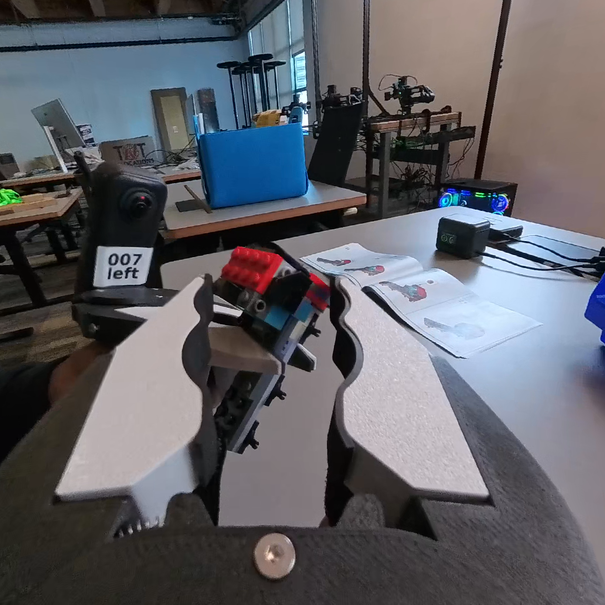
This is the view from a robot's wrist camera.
How far from the camera would you say the spot at pixel 595,441 is? Report lengths in centimetres.
=> 29.0
Distance from the spot at pixel 229,310 to the spot at pixel 325,156? Report lengths in centimetres.
=> 174.5
From where the camera sits, does the spot at pixel 328,47 lie nearer than the spot at pixel 600,459? Yes or no?
=> no
How far into the scene is the spot at pixel 229,310, counting from the camera? Report lengths in centimetres.
=> 21.4
What is the distance between the camera and the spot at pixel 247,306? Report lengths in centimetres.
=> 13.3
Compute the depth of the spot at pixel 52,373 in camera coordinates. Report lengths in centimetres.
=> 24.5
I'd like the distance from the camera to the spot at pixel 325,156. Report lengths in centimetres.
=> 179.4
